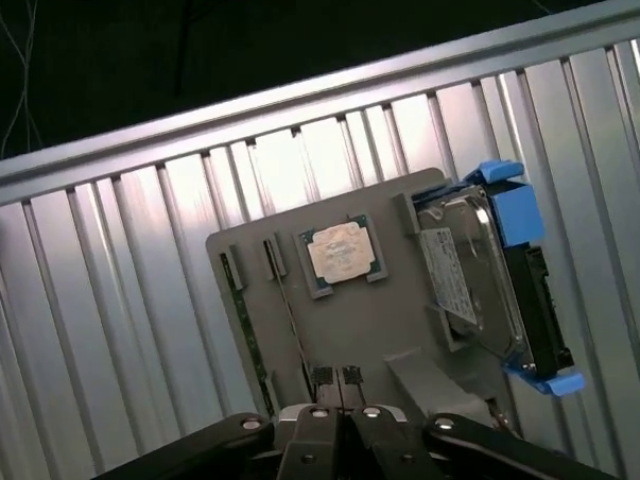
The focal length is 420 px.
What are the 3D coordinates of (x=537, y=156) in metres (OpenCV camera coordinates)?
(0.187, -0.072, 0.362)

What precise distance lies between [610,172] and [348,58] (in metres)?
0.910

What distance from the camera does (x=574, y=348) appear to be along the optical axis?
361 mm

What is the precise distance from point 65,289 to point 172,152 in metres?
0.148

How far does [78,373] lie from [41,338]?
0.043 metres

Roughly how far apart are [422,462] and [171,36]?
50.54 inches

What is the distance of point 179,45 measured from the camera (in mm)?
1081

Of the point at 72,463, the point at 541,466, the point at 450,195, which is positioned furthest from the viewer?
the point at 72,463

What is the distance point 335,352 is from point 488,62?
0.912 ft

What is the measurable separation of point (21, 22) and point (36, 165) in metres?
1.125

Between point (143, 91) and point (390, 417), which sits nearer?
point (390, 417)

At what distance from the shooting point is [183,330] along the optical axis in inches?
13.77

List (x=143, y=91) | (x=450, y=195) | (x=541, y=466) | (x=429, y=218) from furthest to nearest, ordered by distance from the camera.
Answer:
(x=143, y=91)
(x=429, y=218)
(x=450, y=195)
(x=541, y=466)

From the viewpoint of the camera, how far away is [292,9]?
1.142 m

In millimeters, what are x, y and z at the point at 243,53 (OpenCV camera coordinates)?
(-207, -504, 1133)

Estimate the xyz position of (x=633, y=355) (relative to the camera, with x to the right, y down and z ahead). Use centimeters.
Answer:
(27.2, 10.0, 36.2)

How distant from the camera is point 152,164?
0.354m

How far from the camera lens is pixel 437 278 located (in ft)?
1.011

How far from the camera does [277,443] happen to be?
0.101 m

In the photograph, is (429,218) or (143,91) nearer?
(429,218)

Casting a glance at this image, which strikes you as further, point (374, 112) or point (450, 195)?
point (374, 112)

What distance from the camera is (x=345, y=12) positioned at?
1150mm

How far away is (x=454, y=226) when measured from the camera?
24.4 cm
